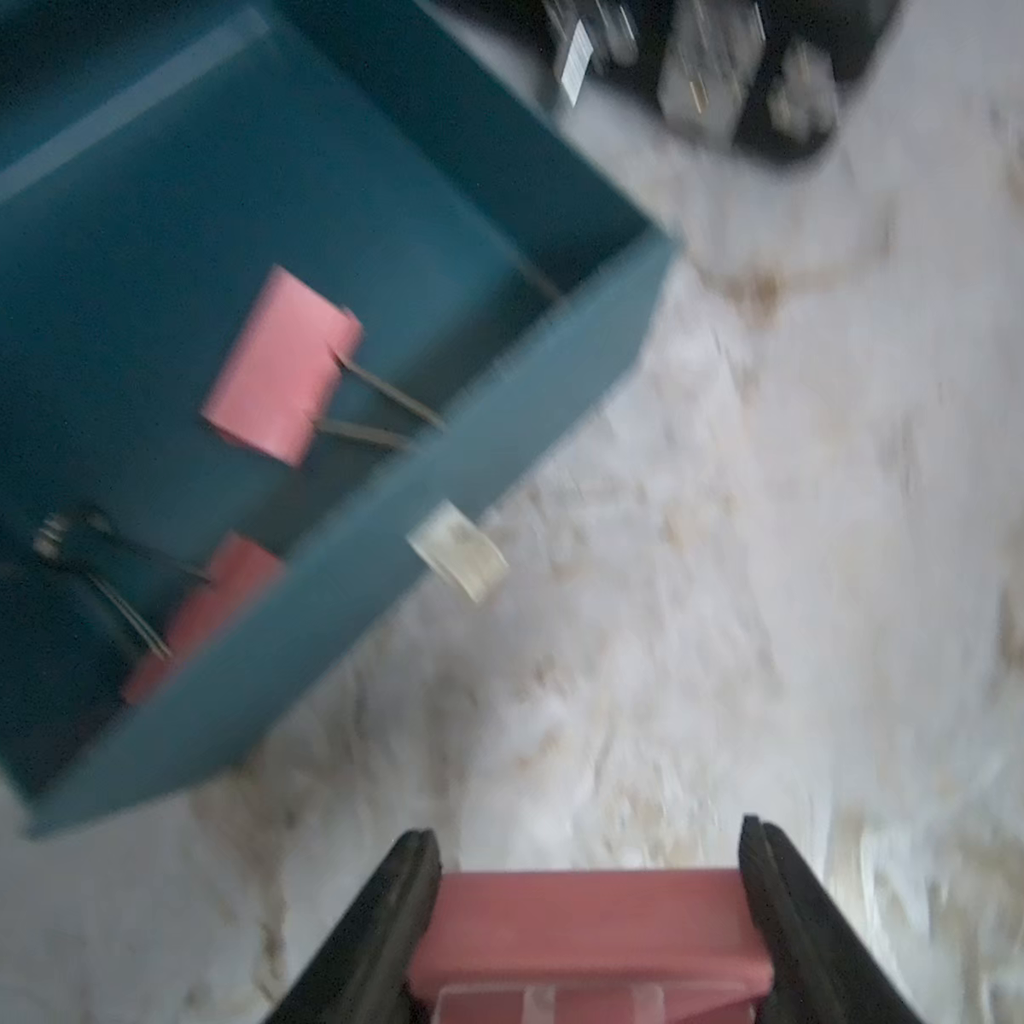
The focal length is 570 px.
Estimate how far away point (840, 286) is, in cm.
21.6
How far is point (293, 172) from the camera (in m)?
0.204
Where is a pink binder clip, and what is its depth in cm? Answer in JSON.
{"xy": [579, 922], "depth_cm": 8.6}
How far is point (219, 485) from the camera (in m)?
0.180
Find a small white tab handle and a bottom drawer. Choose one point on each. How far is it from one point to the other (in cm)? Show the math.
Small white tab handle: at (456, 549), depth ≈ 14.6 cm
Bottom drawer: at (329, 611), depth ≈ 13.8 cm
Offset in the image plane ≈ 3.2 cm
Depth offset = 14.6 − 13.8 = 0.8 cm
Total distance = √(offset in the image plane² + depth offset²) = √(3.2² + 0.8²) = 3.3 cm
